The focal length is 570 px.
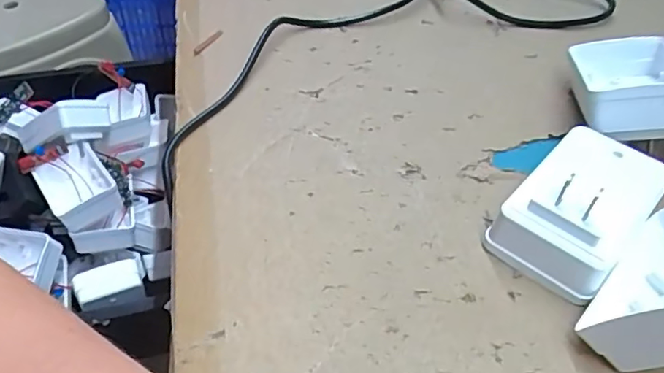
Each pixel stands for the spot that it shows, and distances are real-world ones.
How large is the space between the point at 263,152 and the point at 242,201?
3.9 centimetres

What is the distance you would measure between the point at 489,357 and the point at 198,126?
199 millimetres

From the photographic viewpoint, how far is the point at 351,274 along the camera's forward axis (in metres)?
0.263

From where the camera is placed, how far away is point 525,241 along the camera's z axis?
0.260 meters

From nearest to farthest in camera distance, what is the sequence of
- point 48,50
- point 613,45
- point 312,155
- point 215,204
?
point 215,204 → point 312,155 → point 613,45 → point 48,50

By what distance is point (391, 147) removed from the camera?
325mm

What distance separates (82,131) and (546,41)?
0.408 metres

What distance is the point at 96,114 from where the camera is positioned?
0.543 m

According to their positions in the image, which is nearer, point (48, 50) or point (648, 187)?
point (648, 187)

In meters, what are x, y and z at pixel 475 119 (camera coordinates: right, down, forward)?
(0.086, -0.040, 0.347)

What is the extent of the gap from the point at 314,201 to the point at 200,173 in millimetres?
63

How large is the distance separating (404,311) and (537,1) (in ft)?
1.000

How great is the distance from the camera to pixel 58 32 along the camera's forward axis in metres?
1.005

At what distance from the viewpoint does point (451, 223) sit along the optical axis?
0.946 feet

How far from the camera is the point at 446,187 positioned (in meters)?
0.308

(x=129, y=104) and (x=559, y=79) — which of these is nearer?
(x=559, y=79)

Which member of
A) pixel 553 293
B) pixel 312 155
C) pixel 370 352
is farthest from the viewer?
pixel 312 155

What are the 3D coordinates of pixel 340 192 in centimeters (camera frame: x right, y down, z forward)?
(0.4, 0.3, 29.9)

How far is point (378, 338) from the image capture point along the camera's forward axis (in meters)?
0.241

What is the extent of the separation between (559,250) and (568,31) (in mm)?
230

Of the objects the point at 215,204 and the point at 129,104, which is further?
the point at 129,104

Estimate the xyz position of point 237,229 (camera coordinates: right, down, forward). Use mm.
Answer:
(-46, 21, 279)

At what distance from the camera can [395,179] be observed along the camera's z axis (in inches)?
12.16
